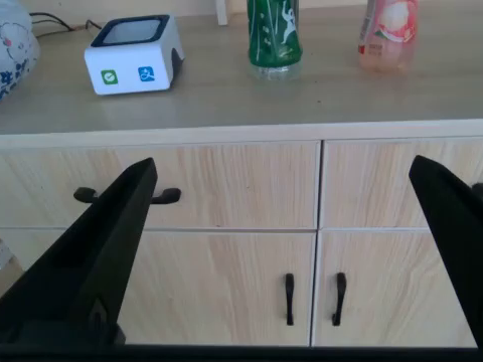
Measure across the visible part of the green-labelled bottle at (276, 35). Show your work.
True span ≈ 5.9 cm
Opposite edges: (249, 36), (298, 35)
Span in pixels = sqrt((298 - 249)^2 + (36 - 35)^2) = 49 px
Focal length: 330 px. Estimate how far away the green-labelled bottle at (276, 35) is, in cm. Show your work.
Distance from the camera = focal length * true span / span in pixels = 330 * 5.9 / 49 = 39.7 cm
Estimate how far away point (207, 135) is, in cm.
35.6
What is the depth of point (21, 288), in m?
0.070
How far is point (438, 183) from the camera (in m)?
0.105
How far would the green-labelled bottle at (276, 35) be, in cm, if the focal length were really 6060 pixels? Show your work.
Distance from the camera = focal length * true span / span in pixels = 6060 * 5.9 / 49 = 729.7 cm
